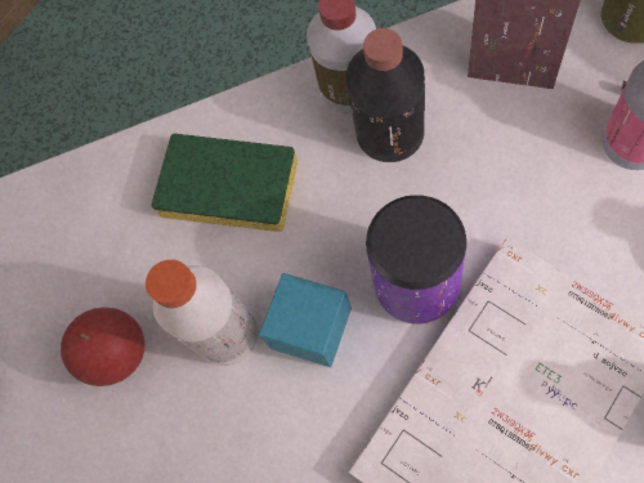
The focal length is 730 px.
Question: Looking at this photo, what's the depth of the spot at pixel (104,58)?
Answer: Around 1.514 meters.

Question: Tell me how much more distant the spot at pixel (559,62) is than the can at (416,258).
Answer: Something like 0.115 meters.

Question: Which sits in front relative to the camera, the spot at pixel (263,58) or the spot at pixel (228,300)?
Answer: The spot at pixel (228,300) is nearer.

Question: the camera and the spot at pixel (477,363) less than 0.4 meters apart? Yes or no?
Answer: no

Question: Determine the distance from the spot at pixel (523,362) to the can at (416,258).
Answer: approx 0.135 meters

Question: Looking at this photo, what's the depth of the spot at pixel (300,372)?
Answer: I'd estimate 0.617 meters.

Question: The spot at pixel (523,362) is how far from the camera?
Answer: Around 0.571 meters.

